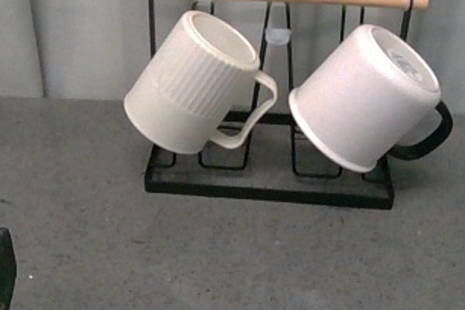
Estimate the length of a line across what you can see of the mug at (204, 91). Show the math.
True size ≈ 11.4 cm
Opposite edges: (165, 147), (243, 37)
Apparent size = √((243 − 165)² + (147 − 37)²) = 135 px
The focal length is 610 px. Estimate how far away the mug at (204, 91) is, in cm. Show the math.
Distance = focal length × true size ÷ apparent size = 610 × 11.4 ÷ 135 = 51.5 cm
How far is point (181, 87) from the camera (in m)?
0.482
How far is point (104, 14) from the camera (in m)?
0.653
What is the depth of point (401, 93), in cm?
44.5
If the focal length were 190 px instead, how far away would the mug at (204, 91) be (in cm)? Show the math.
Distance = focal length × true size ÷ apparent size = 190 × 11.4 ÷ 135 = 16.0 cm
